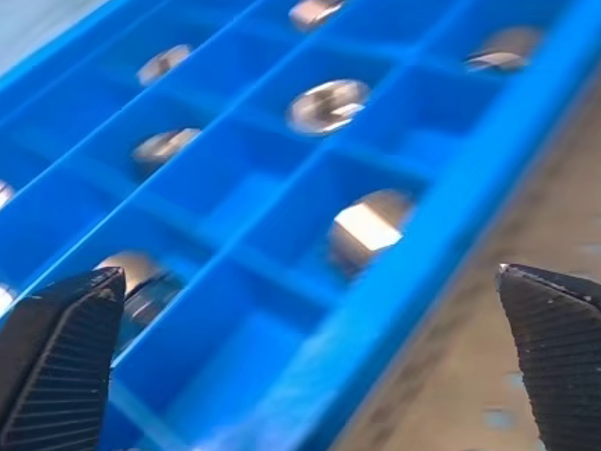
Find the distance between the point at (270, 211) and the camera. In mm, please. Roughly 213mm.
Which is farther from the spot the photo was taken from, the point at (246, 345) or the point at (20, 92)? The more distant is the point at (20, 92).
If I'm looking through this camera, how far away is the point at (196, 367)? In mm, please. I'd say 211mm.
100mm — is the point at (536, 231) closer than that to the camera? nope
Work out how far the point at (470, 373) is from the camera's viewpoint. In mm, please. The point at (470, 373) sits about 190mm away.
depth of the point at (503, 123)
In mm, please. Close to 194mm.
